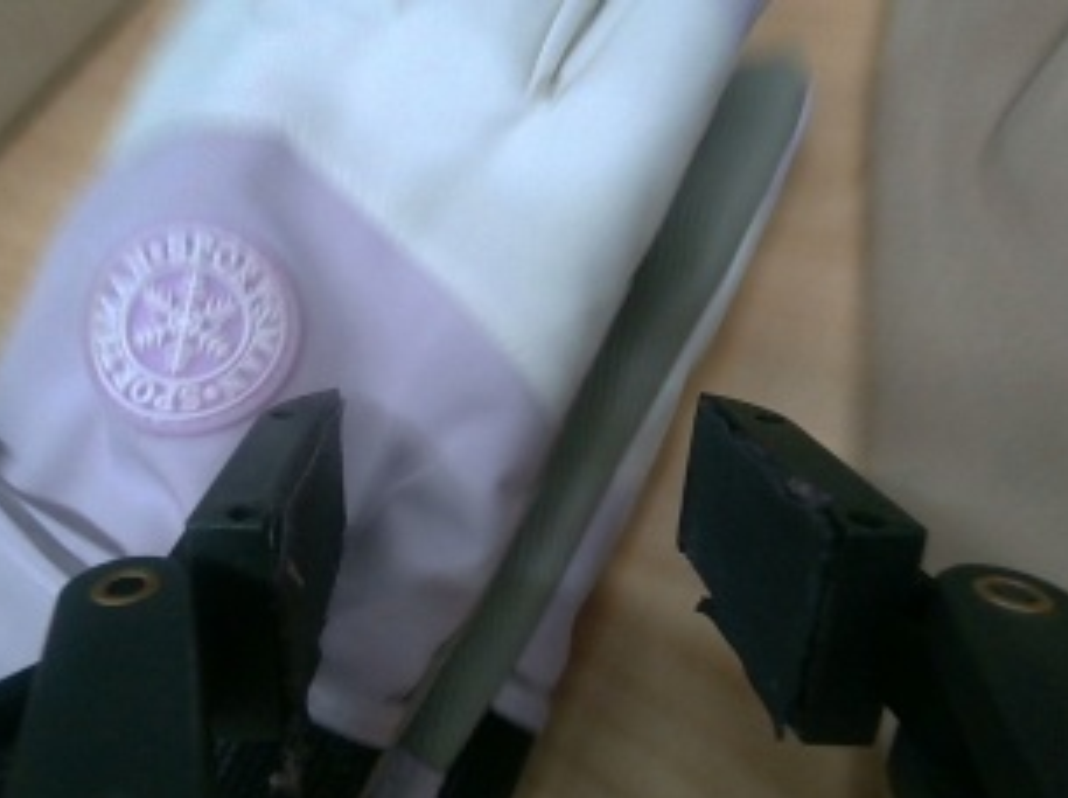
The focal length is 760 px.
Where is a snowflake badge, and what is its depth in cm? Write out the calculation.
Position in the image: (187, 285)
Opposite edges: (89, 329), (295, 329)
Apparent size = 295 − 89 = 206 px
Physical size ≈ 3.2 cm
Distance from the camera = focal length × physical size / apparent size = 760 × 3.2 / 206 = 11.8 cm
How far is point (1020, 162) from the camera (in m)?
0.149
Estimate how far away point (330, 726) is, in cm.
9.3
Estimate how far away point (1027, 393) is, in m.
0.131
